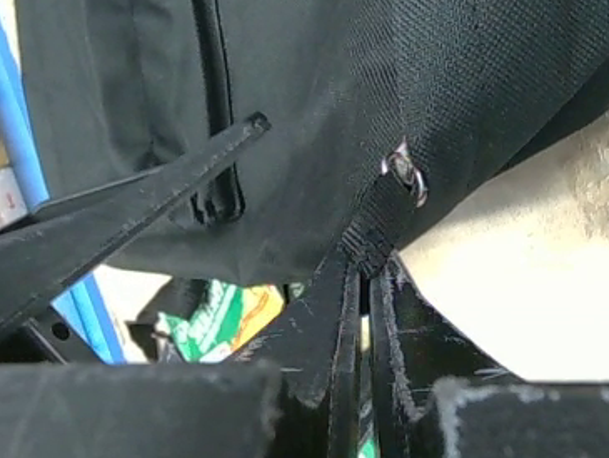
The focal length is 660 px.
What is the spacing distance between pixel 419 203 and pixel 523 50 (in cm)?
3.8

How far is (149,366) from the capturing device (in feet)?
0.119

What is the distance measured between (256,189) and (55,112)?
15.1cm

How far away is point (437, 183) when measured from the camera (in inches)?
5.47

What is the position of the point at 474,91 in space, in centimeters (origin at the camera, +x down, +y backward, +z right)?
(-2.8, -12.9, 3.5)

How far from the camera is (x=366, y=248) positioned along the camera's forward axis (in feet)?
0.431

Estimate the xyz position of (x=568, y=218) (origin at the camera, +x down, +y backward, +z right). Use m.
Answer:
(-0.003, -0.208, 0.086)

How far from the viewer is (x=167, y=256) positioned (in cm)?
33.2

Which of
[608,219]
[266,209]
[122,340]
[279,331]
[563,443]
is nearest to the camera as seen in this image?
[563,443]

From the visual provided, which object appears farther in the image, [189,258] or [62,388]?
[189,258]

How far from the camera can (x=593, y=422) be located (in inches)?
1.25

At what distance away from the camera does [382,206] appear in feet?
0.444

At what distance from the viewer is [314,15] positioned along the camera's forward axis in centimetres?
23.7

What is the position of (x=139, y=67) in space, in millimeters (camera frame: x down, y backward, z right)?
(-80, -327, -81)

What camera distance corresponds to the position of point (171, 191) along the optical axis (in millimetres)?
155

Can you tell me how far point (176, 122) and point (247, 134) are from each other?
0.530 ft

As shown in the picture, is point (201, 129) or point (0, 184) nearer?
point (201, 129)

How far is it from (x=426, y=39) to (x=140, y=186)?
0.072m

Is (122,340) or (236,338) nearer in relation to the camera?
(236,338)

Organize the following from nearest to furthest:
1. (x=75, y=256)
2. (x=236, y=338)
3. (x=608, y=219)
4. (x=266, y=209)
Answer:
(x=75, y=256)
(x=608, y=219)
(x=266, y=209)
(x=236, y=338)

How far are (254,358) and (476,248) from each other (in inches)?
7.12

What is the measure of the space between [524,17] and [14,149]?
0.692 m

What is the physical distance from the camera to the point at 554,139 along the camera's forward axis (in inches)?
6.91
